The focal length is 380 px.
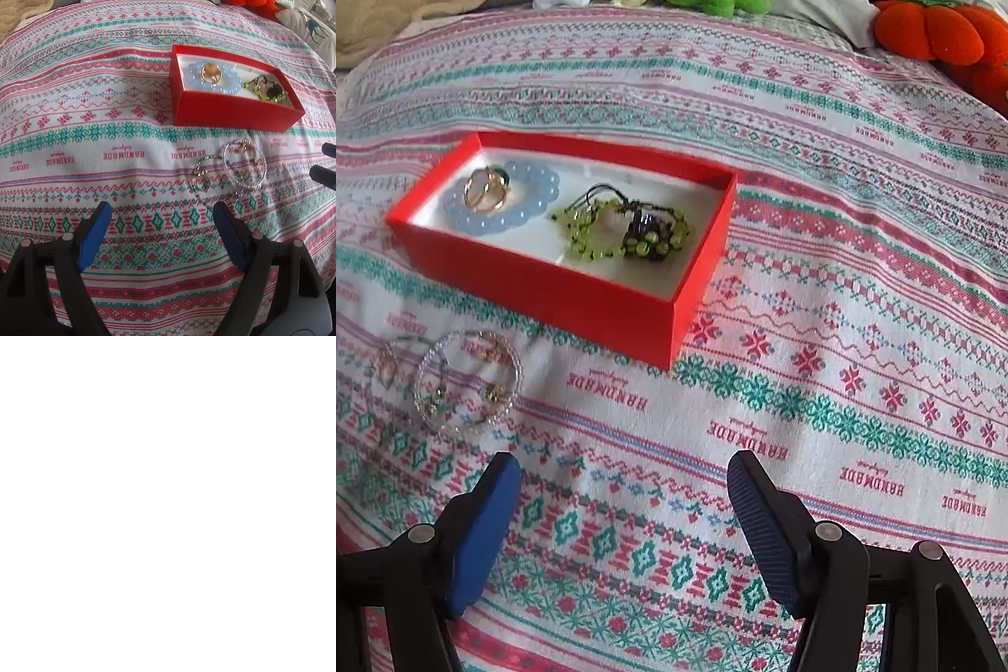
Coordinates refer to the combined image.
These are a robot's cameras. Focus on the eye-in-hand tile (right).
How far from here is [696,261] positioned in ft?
0.521

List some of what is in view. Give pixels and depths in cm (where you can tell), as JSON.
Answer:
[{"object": "pale blue bead bracelet", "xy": [488, 223]}, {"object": "red box", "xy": [560, 291], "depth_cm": 16.9}]

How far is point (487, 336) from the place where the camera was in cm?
20.3

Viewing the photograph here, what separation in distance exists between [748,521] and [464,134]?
1.224 feet

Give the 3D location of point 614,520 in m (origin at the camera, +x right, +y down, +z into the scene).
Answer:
(-0.025, 0.085, 0.159)

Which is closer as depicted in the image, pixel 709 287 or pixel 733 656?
pixel 733 656

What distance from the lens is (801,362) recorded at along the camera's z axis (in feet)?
0.660

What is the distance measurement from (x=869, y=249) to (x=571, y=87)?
0.305m

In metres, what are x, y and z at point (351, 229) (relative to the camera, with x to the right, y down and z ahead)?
(-0.267, -0.097, 0.227)

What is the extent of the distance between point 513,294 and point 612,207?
0.072 m

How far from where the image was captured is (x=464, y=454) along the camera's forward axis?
0.170 metres

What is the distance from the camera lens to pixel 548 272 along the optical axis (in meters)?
0.159

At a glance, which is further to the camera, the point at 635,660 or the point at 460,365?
the point at 460,365

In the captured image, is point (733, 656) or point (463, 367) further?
point (463, 367)

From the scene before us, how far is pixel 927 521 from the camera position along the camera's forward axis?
6.25 inches

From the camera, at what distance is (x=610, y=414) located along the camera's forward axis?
0.184 m

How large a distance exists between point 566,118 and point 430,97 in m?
0.219

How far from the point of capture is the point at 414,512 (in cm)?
14.9
